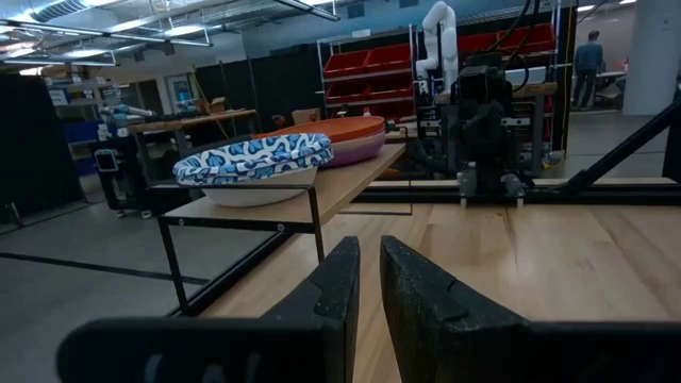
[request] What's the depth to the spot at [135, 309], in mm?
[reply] 2013 mm
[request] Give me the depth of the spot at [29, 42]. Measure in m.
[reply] 4.576 m
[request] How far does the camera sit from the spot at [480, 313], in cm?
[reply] 6.0 cm
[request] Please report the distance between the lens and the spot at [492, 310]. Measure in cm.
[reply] 6.2 cm
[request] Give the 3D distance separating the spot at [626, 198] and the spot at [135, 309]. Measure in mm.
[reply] 2324 mm
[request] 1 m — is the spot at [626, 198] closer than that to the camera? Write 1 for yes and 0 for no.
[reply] 1
